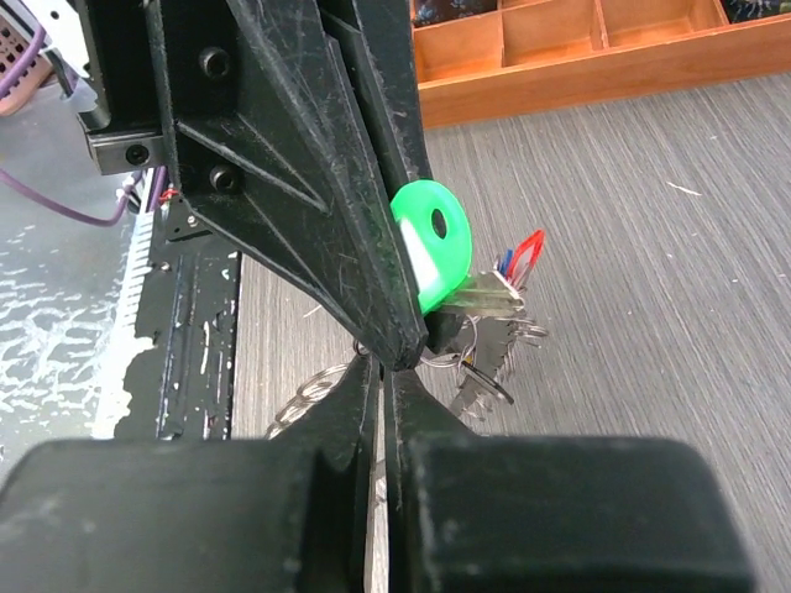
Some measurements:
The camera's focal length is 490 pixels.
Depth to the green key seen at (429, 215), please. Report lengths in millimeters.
Somewhere near 91 mm.
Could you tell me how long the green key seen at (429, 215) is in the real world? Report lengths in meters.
About 0.021 m.
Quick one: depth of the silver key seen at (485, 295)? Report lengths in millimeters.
Estimated at 89 mm.
